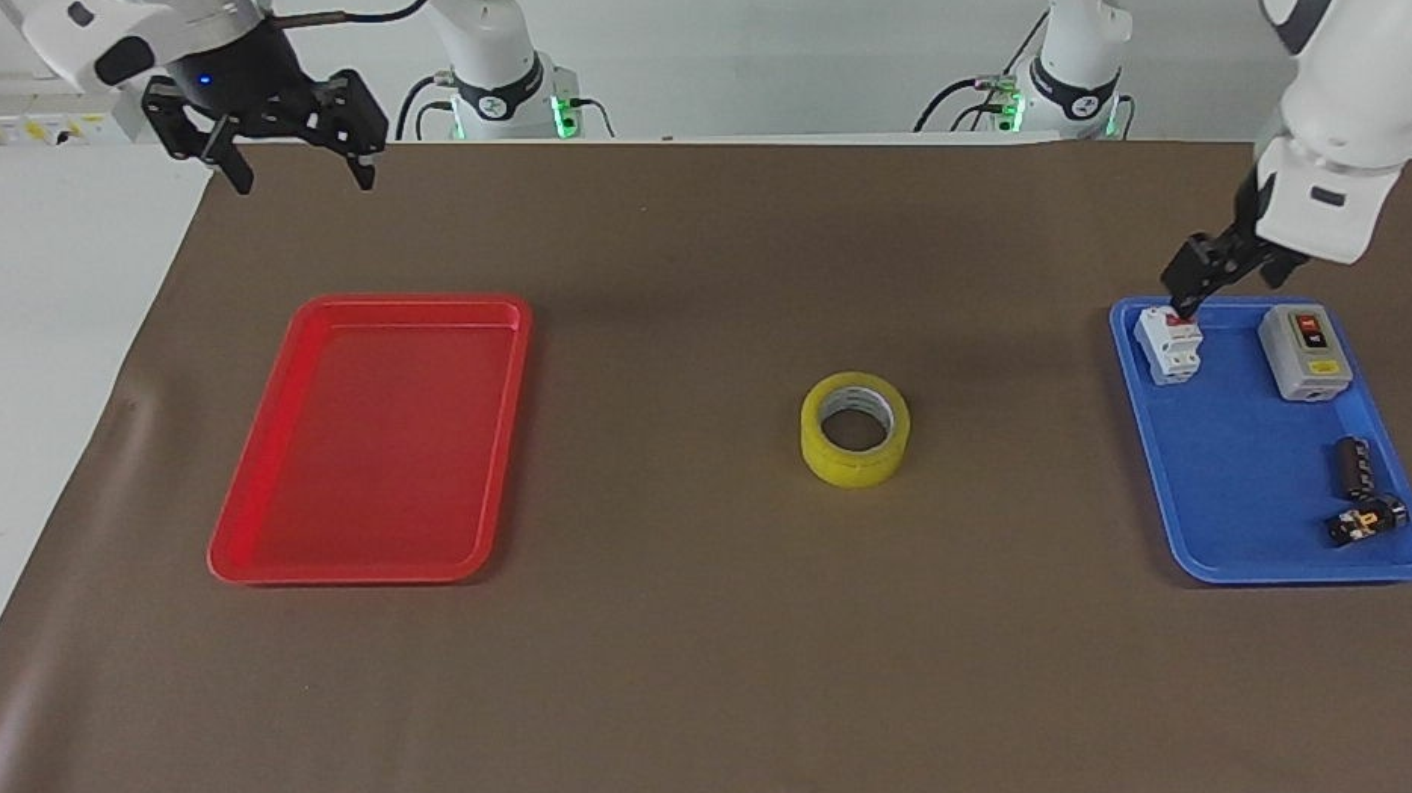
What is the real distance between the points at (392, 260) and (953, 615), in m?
0.763
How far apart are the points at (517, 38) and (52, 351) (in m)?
0.645
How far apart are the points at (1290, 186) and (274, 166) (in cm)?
117.2
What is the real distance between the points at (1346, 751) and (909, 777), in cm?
38.6
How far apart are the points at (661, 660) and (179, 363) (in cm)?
64.1
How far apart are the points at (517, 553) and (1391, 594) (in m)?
0.850
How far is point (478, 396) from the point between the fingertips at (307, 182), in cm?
34.4
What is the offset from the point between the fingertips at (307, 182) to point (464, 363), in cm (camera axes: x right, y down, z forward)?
1.2, 15.4, 30.9
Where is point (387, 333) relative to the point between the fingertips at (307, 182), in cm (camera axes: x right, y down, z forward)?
-8.2, 12.1, 32.9
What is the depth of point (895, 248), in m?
1.144
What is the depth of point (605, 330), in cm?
106.6
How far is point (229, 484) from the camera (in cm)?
92.0
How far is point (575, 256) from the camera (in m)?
1.130
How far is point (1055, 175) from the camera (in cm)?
121.6
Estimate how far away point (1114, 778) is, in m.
0.795
